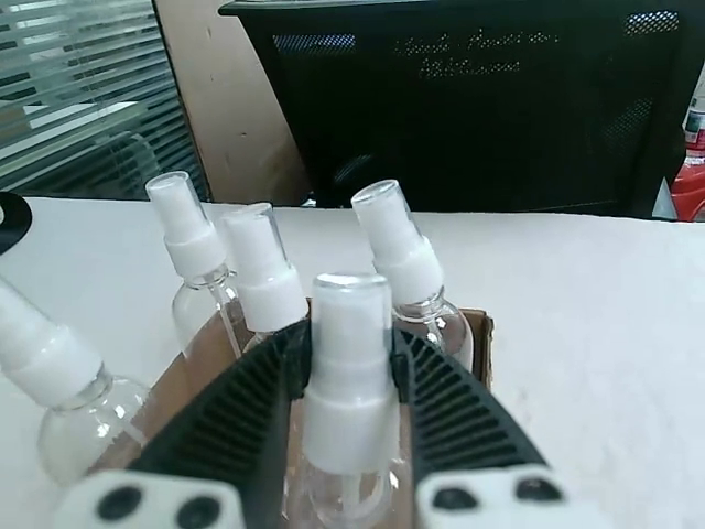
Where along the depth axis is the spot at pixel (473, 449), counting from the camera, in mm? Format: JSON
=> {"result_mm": 88}
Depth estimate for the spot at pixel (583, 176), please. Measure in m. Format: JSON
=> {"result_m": 0.543}
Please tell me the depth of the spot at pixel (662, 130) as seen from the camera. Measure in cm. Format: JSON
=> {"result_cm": 50.0}
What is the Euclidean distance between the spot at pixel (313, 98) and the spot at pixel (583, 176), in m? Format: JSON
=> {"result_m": 0.308}
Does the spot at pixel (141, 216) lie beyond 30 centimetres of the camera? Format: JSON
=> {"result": true}
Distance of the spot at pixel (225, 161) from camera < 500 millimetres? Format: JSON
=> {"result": false}
